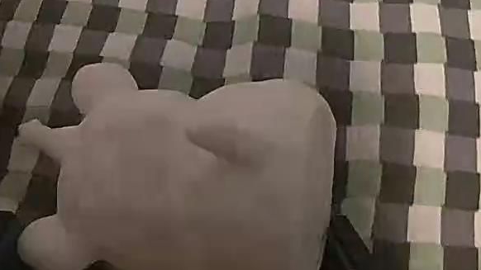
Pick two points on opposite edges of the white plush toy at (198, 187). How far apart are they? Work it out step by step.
True size ≈ 5.9 cm
Endpoints: (59, 164), (330, 209)
Size in the image = √((330 − 59)² + (209 − 164)²) = 275 px
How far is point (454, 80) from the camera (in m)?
0.128
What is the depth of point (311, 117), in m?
0.099
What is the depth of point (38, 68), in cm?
15.4
